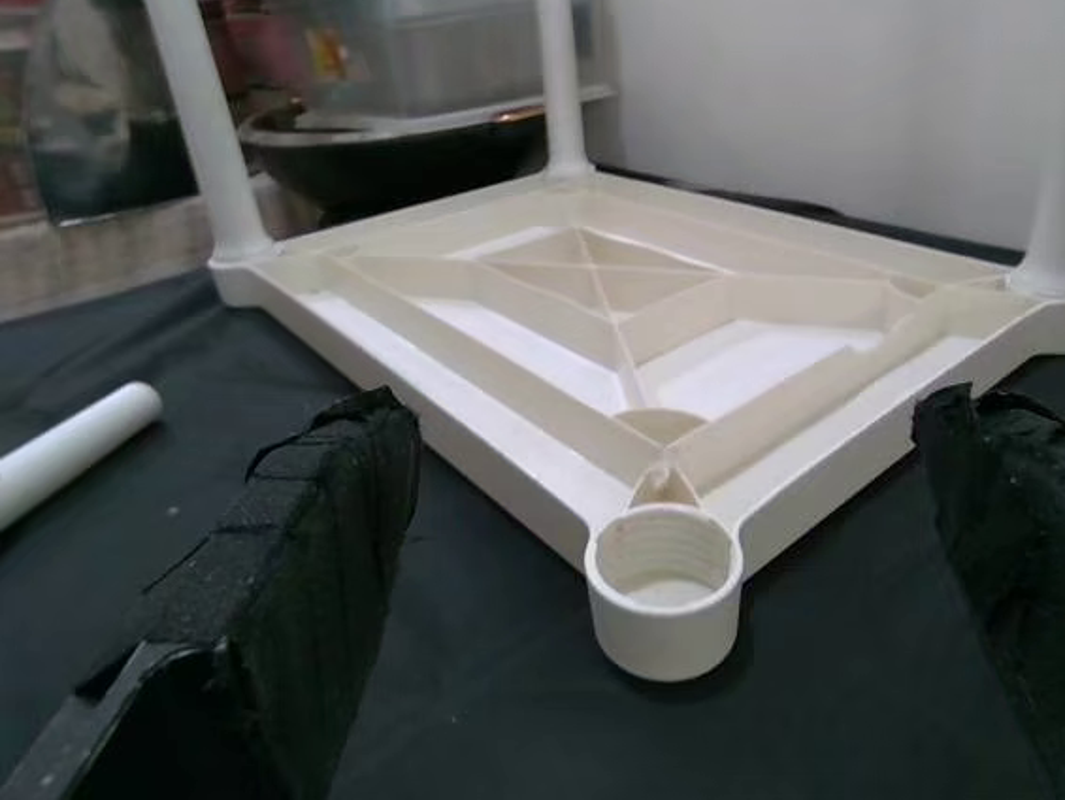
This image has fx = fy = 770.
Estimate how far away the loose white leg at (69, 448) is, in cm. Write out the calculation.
Real size: about 2.9 cm
Edges: (54, 427), (85, 470)
Size in the image = sqrt((85 - 54)^2 + (470 - 427)^2) = 53 px
Distance = focal length * real size / size in the image = 770 * 2.9 / 53 = 42.1 cm
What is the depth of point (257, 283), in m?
0.60
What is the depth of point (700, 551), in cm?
28.8
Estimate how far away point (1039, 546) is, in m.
0.07
